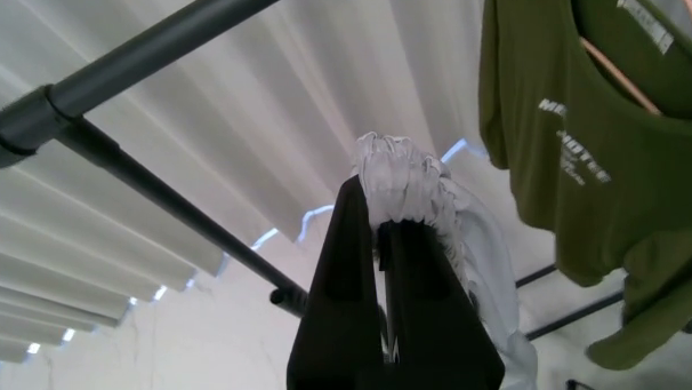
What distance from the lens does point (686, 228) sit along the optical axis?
36.1 cm

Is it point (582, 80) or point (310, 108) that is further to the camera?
point (310, 108)

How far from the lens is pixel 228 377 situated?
131.7 cm

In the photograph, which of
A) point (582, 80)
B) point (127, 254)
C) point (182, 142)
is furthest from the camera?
point (127, 254)

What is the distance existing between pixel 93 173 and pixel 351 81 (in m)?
0.799

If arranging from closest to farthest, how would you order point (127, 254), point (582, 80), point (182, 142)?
point (582, 80)
point (182, 142)
point (127, 254)

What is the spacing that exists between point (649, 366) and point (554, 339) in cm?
21.0

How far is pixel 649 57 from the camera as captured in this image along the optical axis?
1.011 ft

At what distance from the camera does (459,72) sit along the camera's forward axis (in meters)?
1.159

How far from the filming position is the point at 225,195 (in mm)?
1294

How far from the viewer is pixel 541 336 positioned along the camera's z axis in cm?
104.6

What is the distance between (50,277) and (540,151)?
1617 millimetres

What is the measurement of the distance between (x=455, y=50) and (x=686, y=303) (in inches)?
34.38

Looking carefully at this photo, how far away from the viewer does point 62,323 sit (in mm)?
1530

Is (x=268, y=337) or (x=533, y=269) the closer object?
(x=533, y=269)

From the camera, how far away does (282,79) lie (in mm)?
1005

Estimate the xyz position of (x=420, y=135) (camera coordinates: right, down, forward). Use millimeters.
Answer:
(270, -213, 1326)

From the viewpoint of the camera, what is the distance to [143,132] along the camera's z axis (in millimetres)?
993

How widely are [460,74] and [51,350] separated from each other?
2.136 metres

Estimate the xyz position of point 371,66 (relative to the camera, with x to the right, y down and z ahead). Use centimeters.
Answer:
(7.5, -36.6, 105.2)

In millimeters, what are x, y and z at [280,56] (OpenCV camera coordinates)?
(-168, -358, 949)

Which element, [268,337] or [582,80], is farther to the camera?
[268,337]

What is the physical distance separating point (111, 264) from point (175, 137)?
70.0 cm
